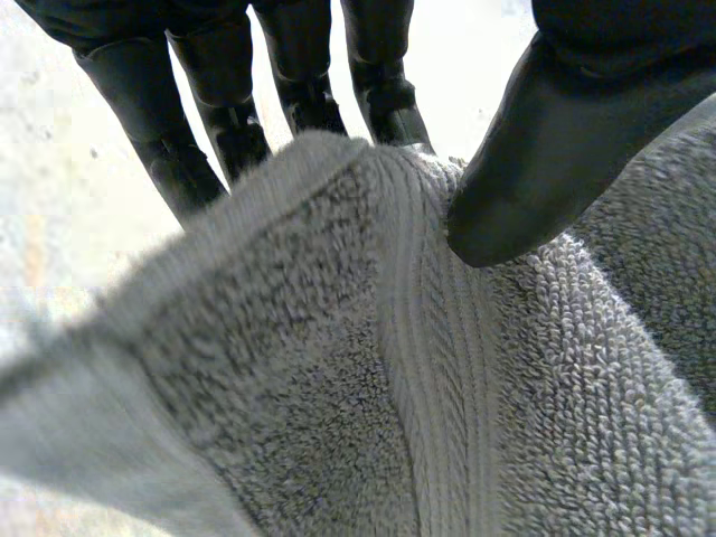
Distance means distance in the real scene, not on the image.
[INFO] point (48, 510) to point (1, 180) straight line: 41.7cm.
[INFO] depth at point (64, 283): 57.0cm.
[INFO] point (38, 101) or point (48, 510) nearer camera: Point (48, 510).
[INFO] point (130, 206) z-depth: 61.4cm.
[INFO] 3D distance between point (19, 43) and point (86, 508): 62.9cm.
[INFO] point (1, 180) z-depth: 57.2cm.
